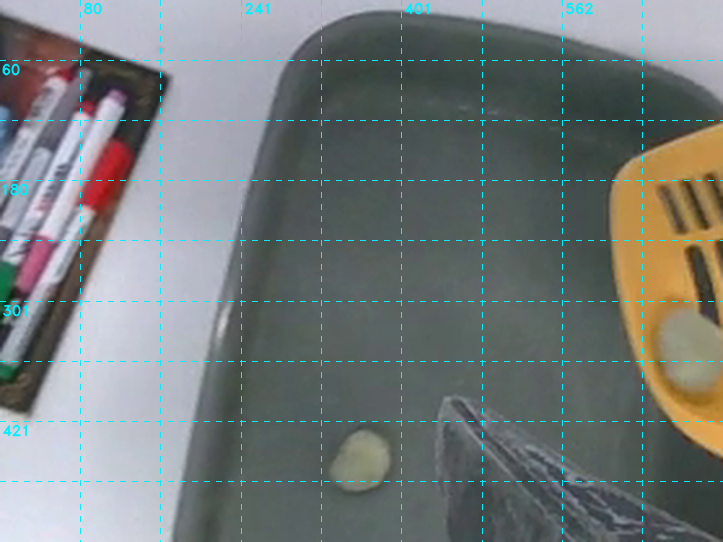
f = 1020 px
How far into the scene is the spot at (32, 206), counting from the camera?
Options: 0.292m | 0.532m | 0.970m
0.532m
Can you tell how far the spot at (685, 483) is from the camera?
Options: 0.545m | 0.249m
0.545m
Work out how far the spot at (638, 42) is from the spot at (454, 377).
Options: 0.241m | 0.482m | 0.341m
0.241m
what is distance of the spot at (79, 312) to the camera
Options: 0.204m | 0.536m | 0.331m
0.536m
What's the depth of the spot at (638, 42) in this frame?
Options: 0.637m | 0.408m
0.637m
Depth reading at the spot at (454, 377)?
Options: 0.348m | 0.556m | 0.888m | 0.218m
0.556m
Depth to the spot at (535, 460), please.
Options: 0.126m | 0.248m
0.126m
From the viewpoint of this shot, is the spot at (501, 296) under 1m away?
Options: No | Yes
Yes
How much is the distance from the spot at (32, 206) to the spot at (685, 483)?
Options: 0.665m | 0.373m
0.373m
